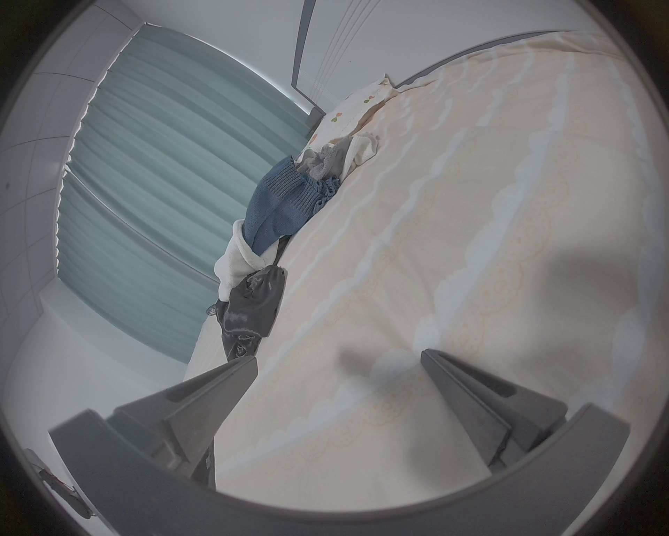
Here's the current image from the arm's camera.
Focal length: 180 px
From the viewpoint of this photo, the spot at (211, 193) is 1.26 m away.
The distance of the spot at (353, 200) from the spot at (386, 183) is about 0.06 m.
From the viewpoint, the spot at (185, 221) is farther than the spot at (490, 257) by approximately 1.21 m.
